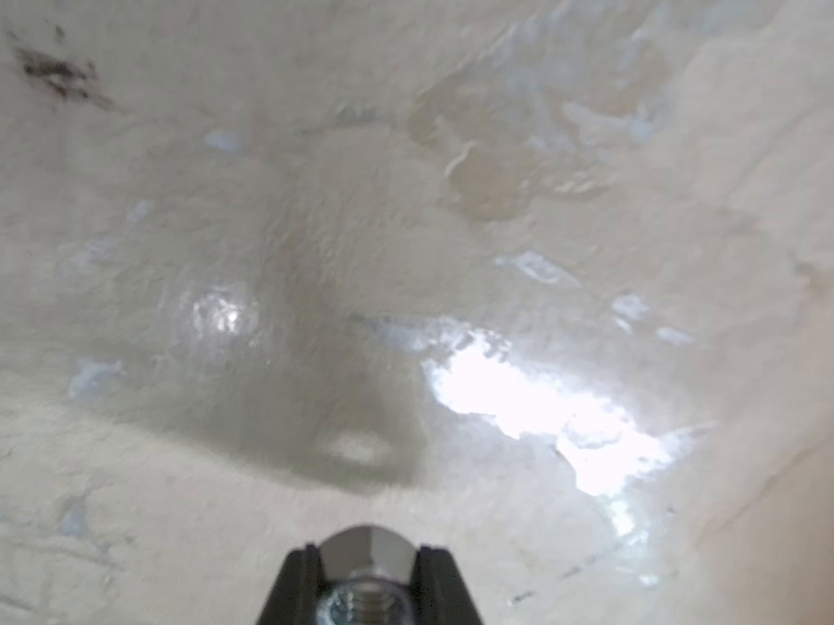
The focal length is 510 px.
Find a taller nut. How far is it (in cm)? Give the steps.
Pixel: (368, 556)
Edge pixels: (329, 585), (406, 587)
Size in pixels = √((406 − 329)² + (587 − 585)²) = 77 px
Physical size ≈ 1.3 cm
Distance from the camera = focal length × physical size / size in pixels = 510 × 1.3 / 77 = 8.6 cm
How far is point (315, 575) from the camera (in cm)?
8.4
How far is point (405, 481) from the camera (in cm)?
10.5
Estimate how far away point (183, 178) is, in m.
0.082
